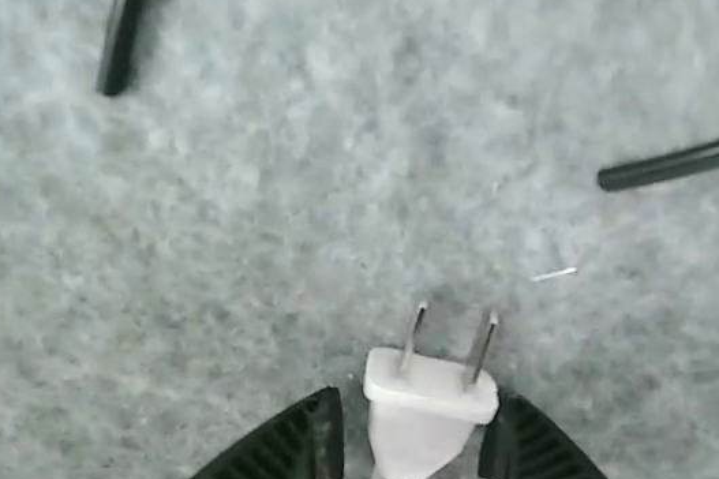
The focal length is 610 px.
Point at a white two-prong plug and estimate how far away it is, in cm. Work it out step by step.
Location: (427, 400)
Edge pixels: (370, 416), (494, 416)
Apparent size = 494 - 370 = 124 px
Physical size ≈ 2.5 cm
Distance from the camera = focal length · physical size / apparent size = 610 · 2.5 / 124 = 12.3 cm
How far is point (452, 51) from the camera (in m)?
0.10
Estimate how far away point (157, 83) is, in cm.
10.3
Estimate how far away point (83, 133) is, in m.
0.11
